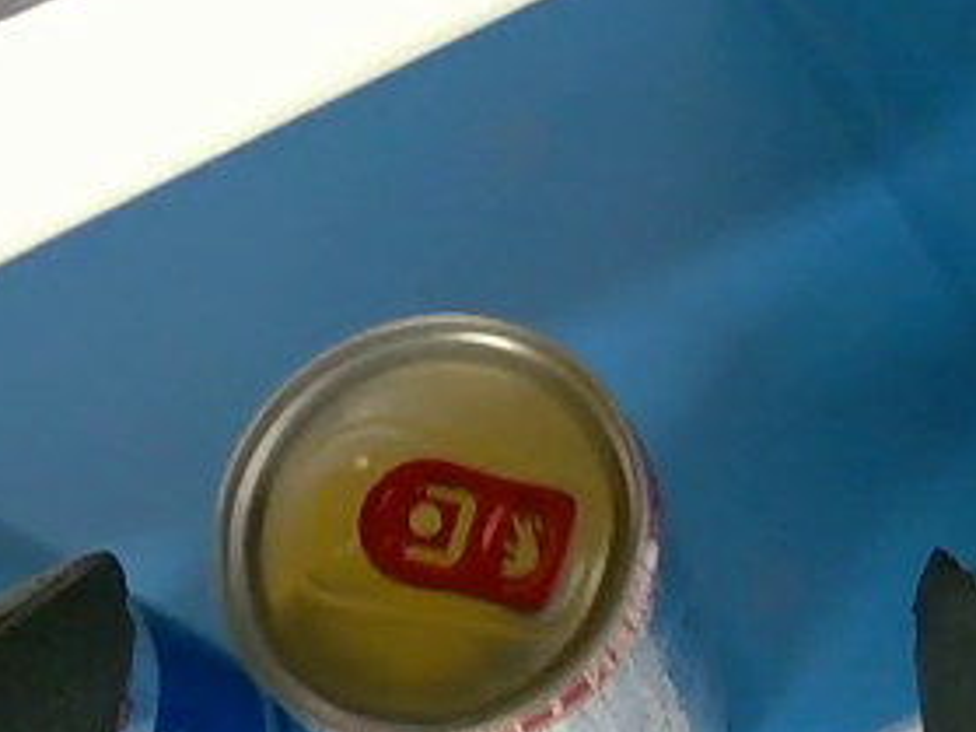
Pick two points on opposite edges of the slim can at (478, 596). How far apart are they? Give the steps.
Physical size ≈ 4.9 cm
Edge pixels: (249, 665), (662, 542)
Size in pixels = √((662 - 249)² + (665 - 542)²) = 431 px
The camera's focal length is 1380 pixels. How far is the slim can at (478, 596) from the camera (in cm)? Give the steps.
Distance from the camera = focal length · physical size / size in pixels = 1380 · 4.9 / 431 = 15.7 cm
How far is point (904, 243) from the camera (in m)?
0.310
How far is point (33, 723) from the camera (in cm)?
12.5
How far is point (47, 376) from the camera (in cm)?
34.1
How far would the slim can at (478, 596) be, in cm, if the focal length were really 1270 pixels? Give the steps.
Distance from the camera = focal length · physical size / size in pixels = 1270 · 4.9 / 431 = 14.4 cm
